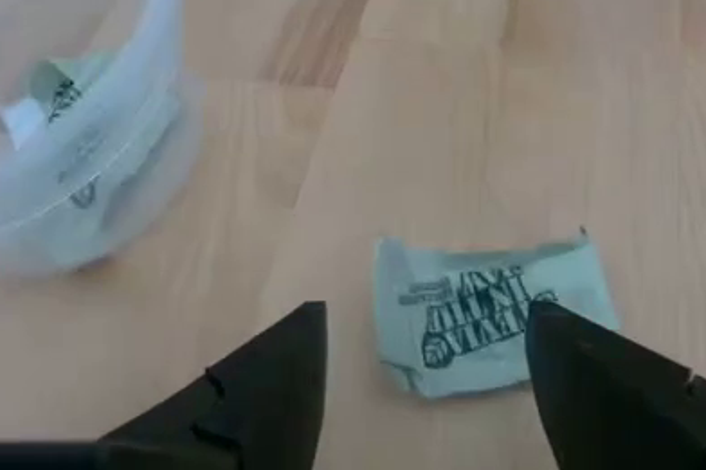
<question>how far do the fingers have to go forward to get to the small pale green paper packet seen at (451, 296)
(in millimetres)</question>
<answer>25 mm</answer>
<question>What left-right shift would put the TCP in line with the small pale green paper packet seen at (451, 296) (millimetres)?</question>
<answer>right: 8 mm</answer>
